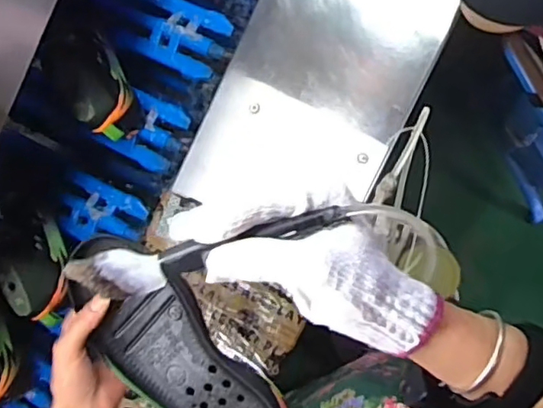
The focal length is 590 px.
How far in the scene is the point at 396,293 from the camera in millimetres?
363

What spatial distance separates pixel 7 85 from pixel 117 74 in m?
0.302

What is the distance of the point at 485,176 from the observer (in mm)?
1418

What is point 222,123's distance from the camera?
2.512ft

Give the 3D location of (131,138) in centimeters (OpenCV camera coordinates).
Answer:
(-19.7, -9.2, 82.3)

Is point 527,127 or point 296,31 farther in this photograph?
point 527,127

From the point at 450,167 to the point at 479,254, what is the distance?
22.5cm

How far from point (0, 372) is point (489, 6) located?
2.405ft

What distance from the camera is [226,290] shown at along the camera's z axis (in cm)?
75.6

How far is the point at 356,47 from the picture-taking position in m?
0.733

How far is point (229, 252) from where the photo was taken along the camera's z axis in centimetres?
34.4

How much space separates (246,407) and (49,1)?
0.378 meters

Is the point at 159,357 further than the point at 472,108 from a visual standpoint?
No

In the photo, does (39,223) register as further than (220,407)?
Yes

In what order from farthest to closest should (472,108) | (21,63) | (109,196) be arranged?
(472,108), (109,196), (21,63)

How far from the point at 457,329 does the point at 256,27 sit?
0.504 m

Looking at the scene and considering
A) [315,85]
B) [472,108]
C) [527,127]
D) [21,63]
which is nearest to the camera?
[21,63]

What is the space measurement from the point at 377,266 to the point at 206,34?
0.546 m

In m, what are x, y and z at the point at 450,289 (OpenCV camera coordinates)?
(0.221, 0.105, 0.743)

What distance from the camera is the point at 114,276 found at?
0.353 meters

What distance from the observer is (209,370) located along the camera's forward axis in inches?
19.98

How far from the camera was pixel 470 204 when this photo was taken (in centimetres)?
145.1

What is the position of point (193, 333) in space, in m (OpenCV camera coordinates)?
(-0.068, 0.112, 0.509)
